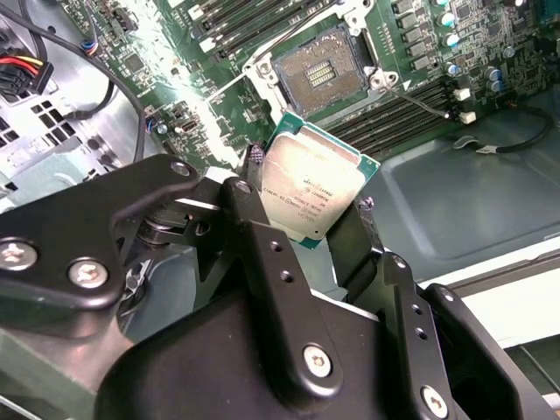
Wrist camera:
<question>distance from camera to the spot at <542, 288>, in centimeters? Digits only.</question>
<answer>17</answer>
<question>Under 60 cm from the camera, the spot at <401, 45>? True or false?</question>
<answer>True.</answer>
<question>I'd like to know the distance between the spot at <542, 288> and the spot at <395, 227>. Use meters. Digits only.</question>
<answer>0.09</answer>
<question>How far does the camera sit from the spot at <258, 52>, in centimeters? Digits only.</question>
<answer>25</answer>
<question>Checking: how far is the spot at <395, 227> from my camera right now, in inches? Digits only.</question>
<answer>9</answer>
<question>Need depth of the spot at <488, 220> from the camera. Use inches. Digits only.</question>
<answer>8</answer>
